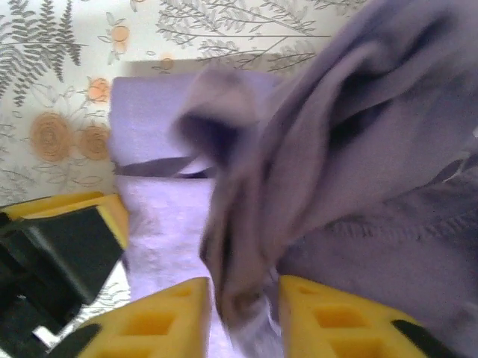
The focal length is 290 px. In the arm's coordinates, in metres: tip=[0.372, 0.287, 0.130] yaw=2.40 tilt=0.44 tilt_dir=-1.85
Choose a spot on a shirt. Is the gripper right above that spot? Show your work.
Shirt: pixel (358, 149)
Going straight down, the gripper lands at: (275, 221)
Error right in the picture ≈ 0.047 m
Error up in the picture ≈ 0.047 m
Picture right, in the arm's axes = (cos(yaw), sin(yaw)) = (cos(2.40), sin(2.40)) = (-0.737, 0.675)
Picture up, in the arm's axes = (-sin(yaw), cos(yaw)) = (-0.675, -0.737)
Move = error right × picture right + error up × picture up = 0.047 × (-0.737, 0.675) + 0.047 × (-0.675, -0.737) = (-0.066, -0.003) m
New position = tip + move = (0.372, 0.287) + (-0.066, -0.003) = (0.306, 0.284) m
Length of the move = √((-0.066)² + (-0.003)²) = 0.066 m
Lined up (within 0.02 m)? 0.066 ≥ 0.02, so no
